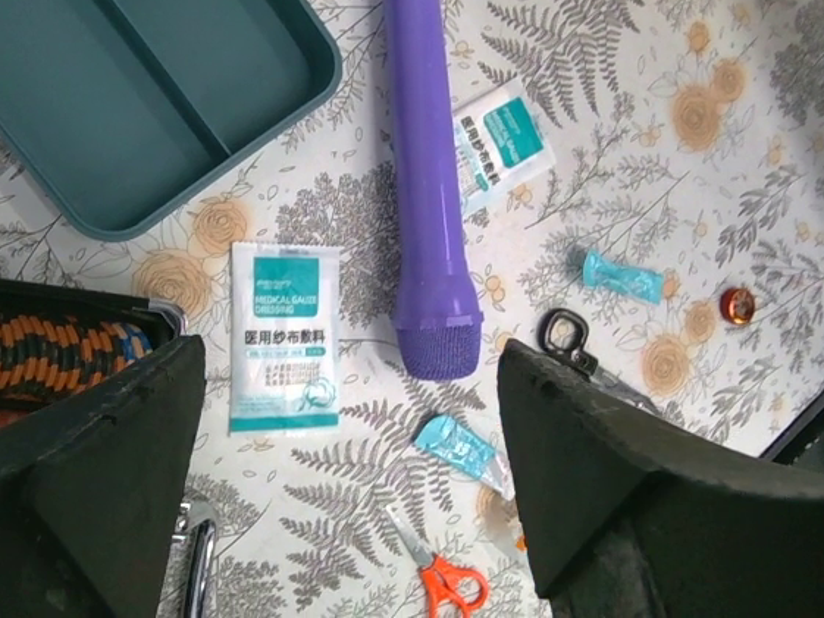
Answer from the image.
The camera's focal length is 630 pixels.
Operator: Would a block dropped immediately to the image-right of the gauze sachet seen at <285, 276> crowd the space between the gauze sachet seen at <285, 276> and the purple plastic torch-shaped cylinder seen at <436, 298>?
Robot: Yes
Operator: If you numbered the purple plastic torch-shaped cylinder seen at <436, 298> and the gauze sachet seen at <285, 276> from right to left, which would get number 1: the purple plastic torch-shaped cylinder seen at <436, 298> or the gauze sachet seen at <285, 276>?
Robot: The purple plastic torch-shaped cylinder
